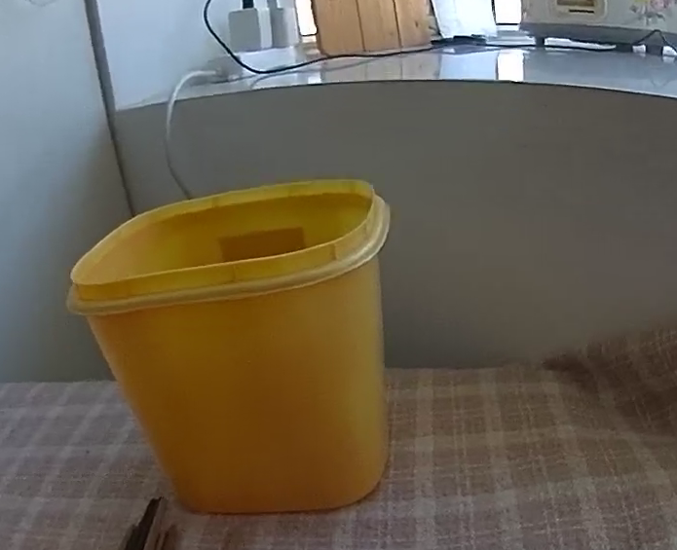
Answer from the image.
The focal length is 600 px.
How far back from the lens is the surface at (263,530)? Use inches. 10.8
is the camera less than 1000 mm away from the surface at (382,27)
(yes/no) Yes
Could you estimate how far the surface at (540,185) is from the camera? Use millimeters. 340
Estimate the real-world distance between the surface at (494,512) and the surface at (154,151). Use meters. 0.460
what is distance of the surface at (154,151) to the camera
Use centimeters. 56.2
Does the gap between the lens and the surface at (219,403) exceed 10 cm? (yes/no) Yes
